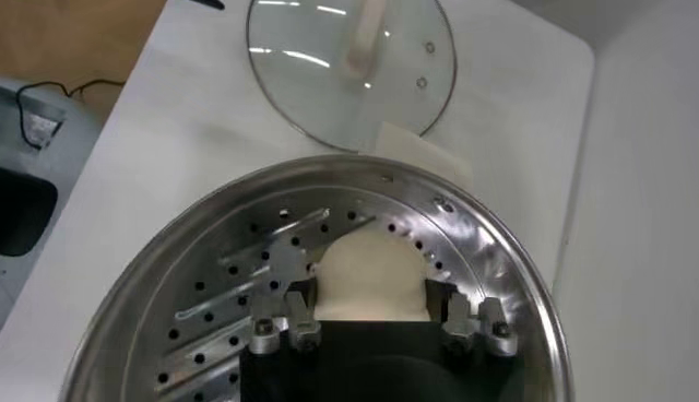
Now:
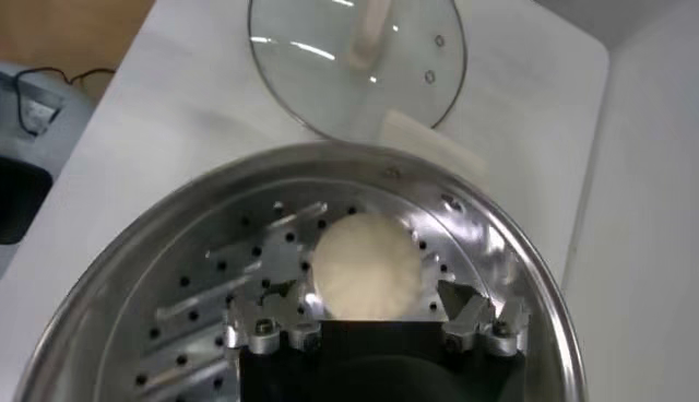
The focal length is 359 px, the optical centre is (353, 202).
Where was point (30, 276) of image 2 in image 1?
[49, 288]
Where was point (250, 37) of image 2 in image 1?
[249, 48]
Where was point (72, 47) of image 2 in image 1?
[70, 60]
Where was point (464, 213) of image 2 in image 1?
[456, 215]
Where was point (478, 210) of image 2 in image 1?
[469, 212]
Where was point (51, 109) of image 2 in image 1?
[53, 122]
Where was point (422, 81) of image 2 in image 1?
[414, 87]
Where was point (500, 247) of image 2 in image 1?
[491, 245]
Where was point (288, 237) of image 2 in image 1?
[294, 241]
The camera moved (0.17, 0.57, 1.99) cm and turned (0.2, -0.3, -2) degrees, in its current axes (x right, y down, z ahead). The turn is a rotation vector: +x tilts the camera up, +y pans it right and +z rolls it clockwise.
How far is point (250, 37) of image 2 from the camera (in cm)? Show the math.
Same point in image 1: (249, 48)
Lens distortion: small
With the camera's turn undone = (249, 48) rotated by (-0.2, 0.3, 2) degrees = (257, 46)
Disparity in y = 46 − 37 = 9 px, too small to triangulate
Depth by eye ≈ 41.3 cm
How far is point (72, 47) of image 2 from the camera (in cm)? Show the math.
Same point in image 1: (70, 60)
Lens distortion: small
With the camera's turn undone = (70, 60) rotated by (-0.2, 0.3, 2) degrees = (79, 52)
Disparity in x = 79 − 72 = 7 px, too small to triangulate
Depth by eye ≈ 101.2 cm
